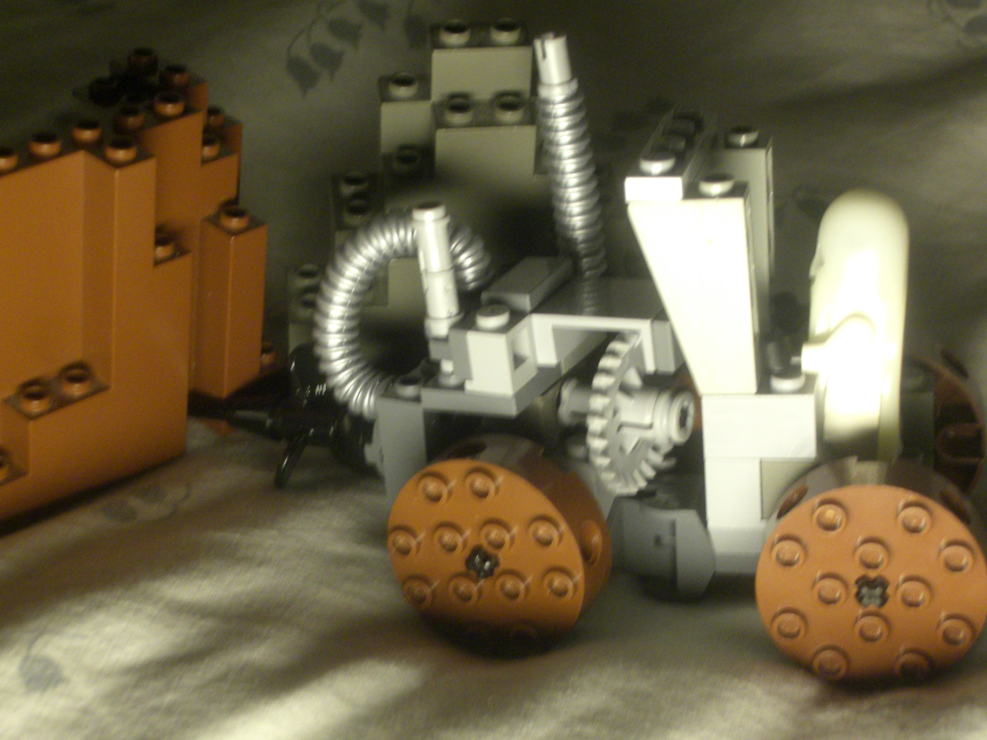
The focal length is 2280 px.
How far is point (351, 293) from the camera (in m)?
0.347
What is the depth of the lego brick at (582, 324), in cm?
34.4
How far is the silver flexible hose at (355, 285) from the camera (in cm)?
35.3
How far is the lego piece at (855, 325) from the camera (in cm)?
33.0
